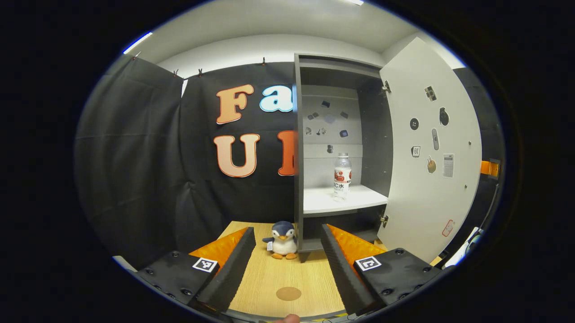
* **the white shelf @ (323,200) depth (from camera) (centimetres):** 51
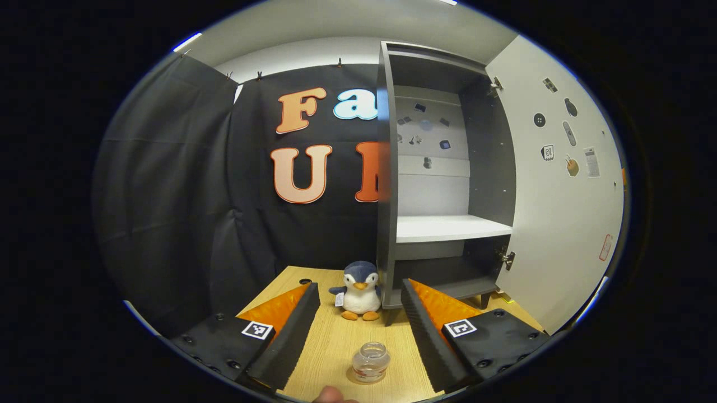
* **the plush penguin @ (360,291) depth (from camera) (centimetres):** 45
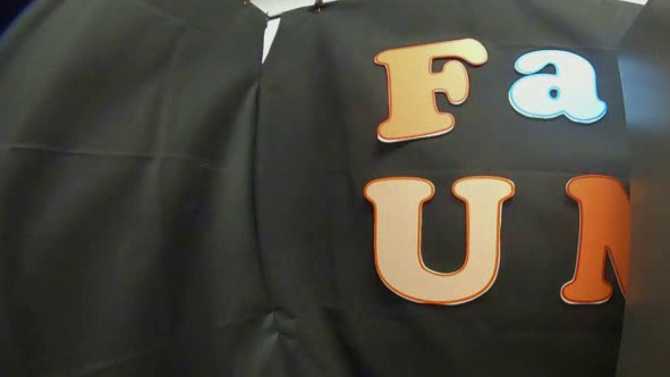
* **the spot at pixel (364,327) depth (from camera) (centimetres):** 79
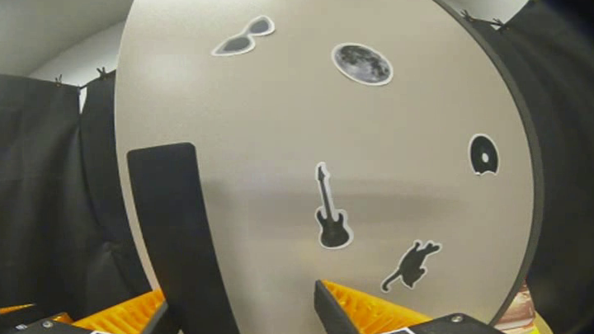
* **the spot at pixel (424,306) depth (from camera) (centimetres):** 15
